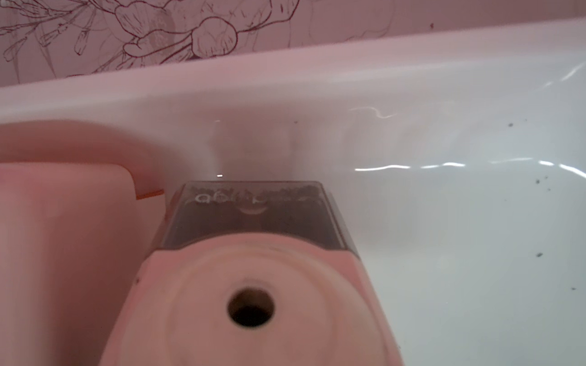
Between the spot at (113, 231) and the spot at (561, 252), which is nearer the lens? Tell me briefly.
It's the spot at (113, 231).
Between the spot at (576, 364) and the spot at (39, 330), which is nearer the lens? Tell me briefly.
It's the spot at (39, 330).
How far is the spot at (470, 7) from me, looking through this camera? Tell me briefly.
Estimated at 133 millimetres.
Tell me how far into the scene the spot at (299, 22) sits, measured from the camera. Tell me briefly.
The camera is 139 millimetres from the spot at (299, 22).
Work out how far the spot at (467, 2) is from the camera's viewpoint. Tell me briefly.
Its depth is about 133 millimetres.
